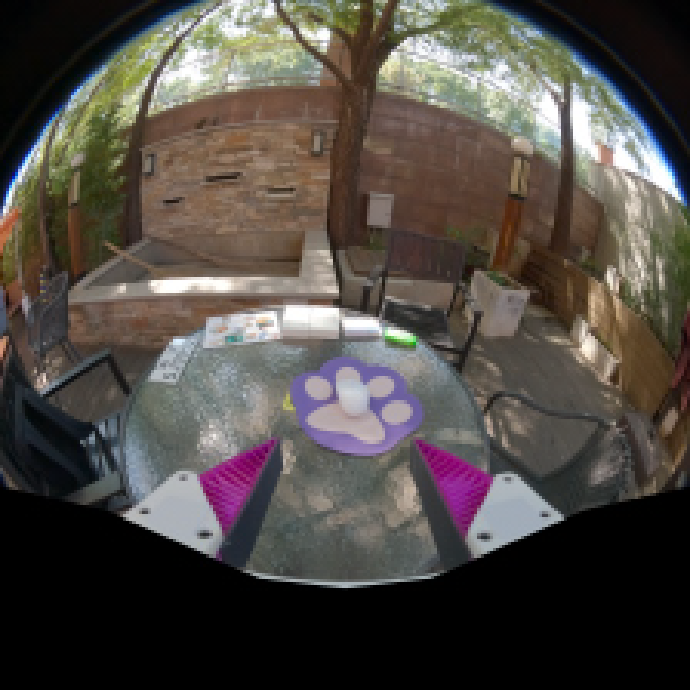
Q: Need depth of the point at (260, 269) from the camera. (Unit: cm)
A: ~288.6 cm
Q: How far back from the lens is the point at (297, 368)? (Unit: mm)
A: ~606 mm
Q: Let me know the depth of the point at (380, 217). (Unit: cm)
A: ~311.4 cm
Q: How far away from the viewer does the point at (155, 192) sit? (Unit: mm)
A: ~2376 mm
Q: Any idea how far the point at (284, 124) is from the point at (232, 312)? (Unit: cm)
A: ~236.9 cm
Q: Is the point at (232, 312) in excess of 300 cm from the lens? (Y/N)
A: N
